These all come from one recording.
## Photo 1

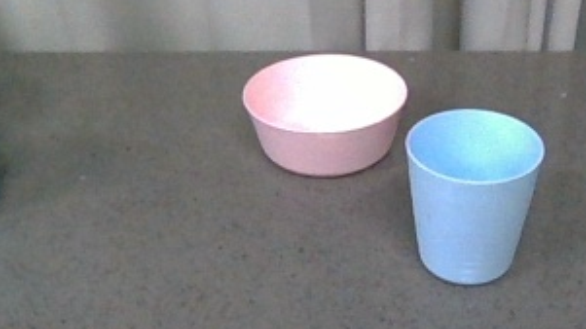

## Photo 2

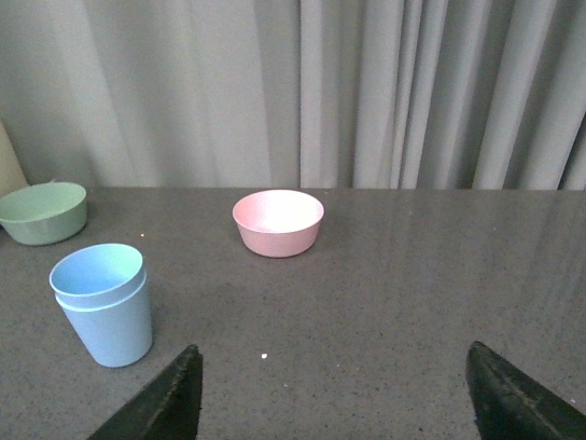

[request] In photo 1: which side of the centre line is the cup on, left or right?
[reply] right
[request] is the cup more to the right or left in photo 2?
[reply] left
